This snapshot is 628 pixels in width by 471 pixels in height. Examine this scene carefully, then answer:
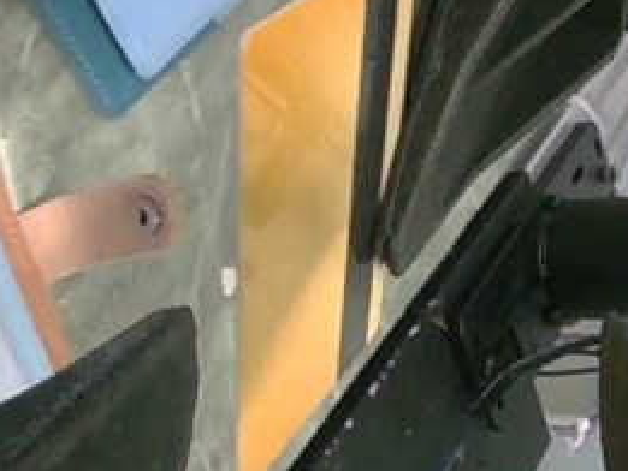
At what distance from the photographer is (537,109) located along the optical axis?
0.219m

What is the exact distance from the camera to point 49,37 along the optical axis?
306mm

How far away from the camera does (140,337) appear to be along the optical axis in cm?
13.2

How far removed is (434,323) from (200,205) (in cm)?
14.8

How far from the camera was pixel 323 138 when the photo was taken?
17.3 cm

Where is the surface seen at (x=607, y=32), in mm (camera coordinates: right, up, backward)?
(64, 44, -220)

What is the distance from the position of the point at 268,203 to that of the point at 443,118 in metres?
0.040

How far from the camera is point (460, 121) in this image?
0.643 feet

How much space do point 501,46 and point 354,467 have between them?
0.249 m

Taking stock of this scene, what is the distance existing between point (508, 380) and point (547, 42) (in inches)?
11.59

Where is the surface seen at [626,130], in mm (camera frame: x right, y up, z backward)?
(204, 68, -656)

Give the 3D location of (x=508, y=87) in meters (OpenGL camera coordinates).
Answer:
(0.041, 0.031, -0.214)

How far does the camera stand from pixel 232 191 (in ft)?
1.190

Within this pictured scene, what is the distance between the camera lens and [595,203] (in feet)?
1.668

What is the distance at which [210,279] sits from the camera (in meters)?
0.353

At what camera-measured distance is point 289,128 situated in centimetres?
16.5
